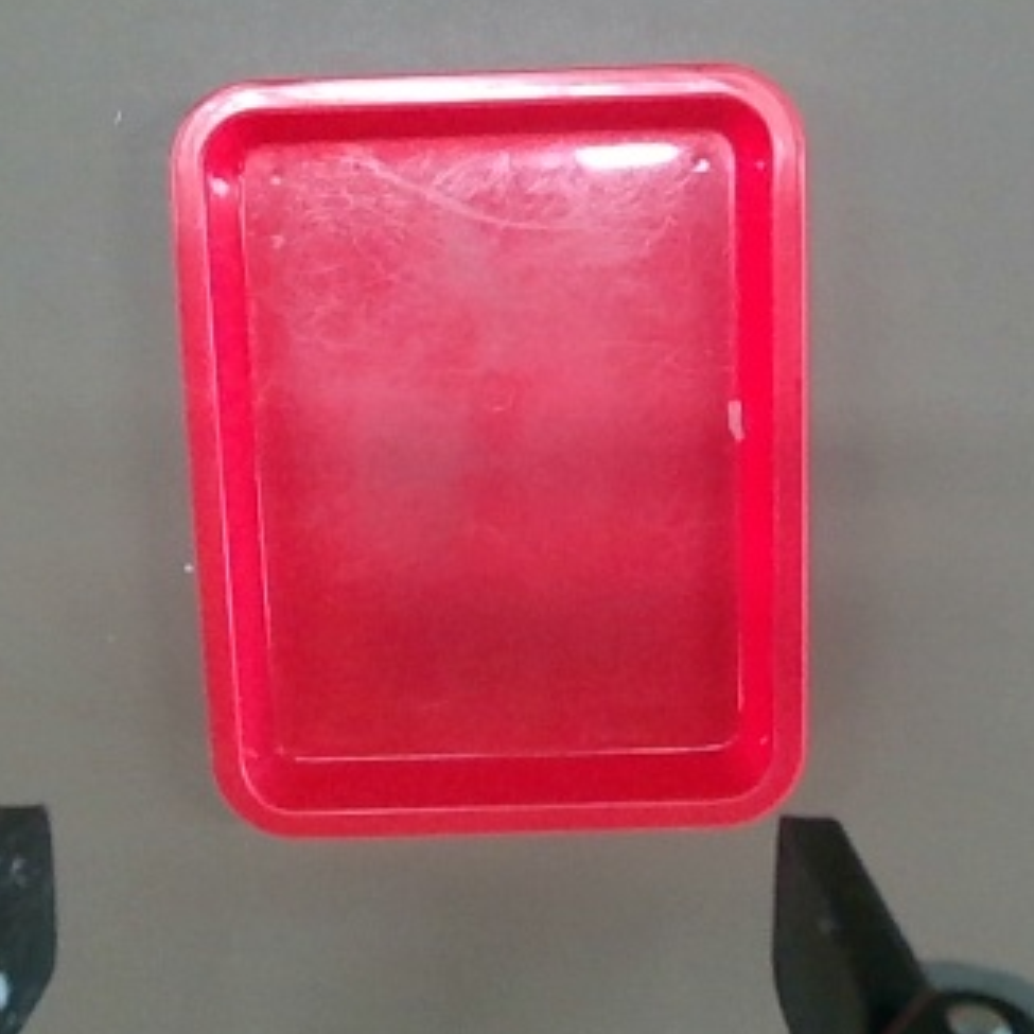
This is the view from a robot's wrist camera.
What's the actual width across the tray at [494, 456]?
roughly 27.0 centimetres
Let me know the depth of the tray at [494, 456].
roughly 56.1 centimetres
